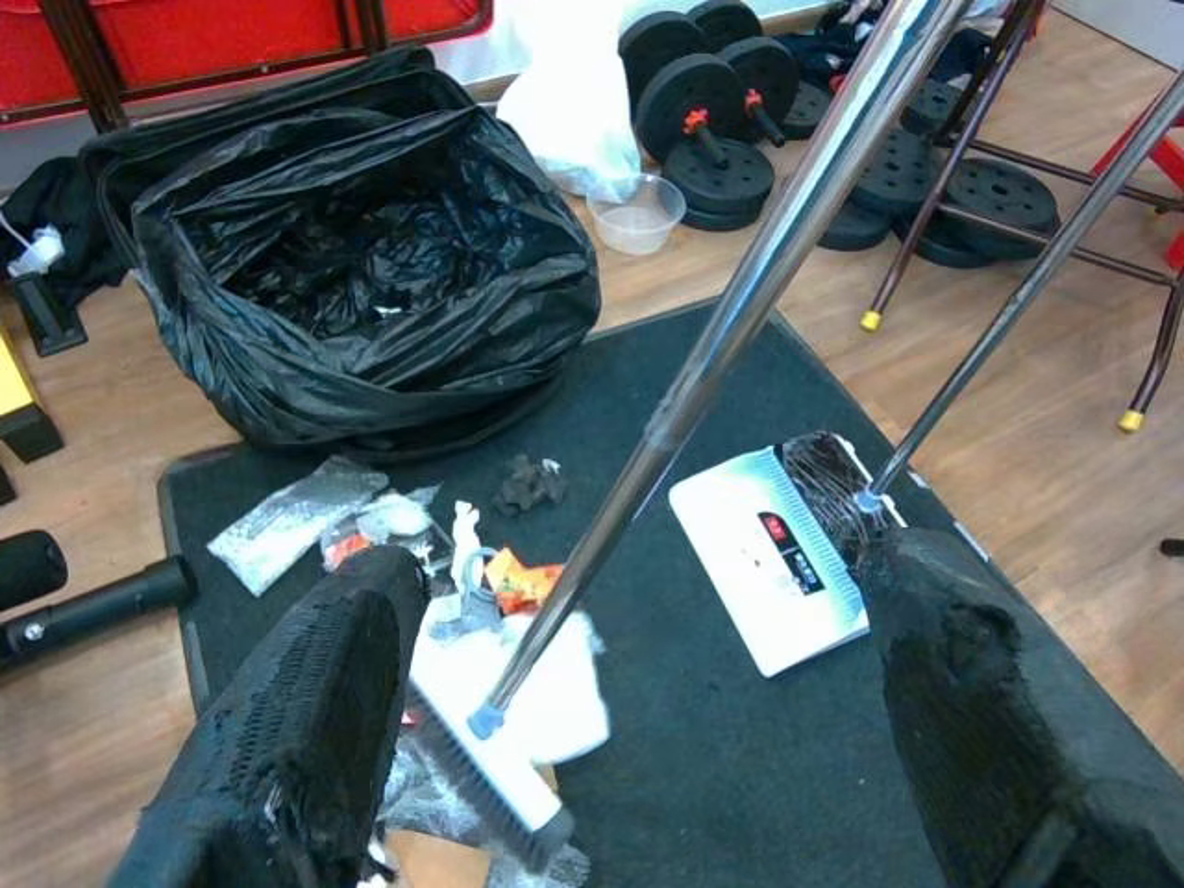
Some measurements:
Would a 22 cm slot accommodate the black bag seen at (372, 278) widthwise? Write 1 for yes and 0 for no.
0
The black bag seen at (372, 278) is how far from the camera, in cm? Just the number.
103.1
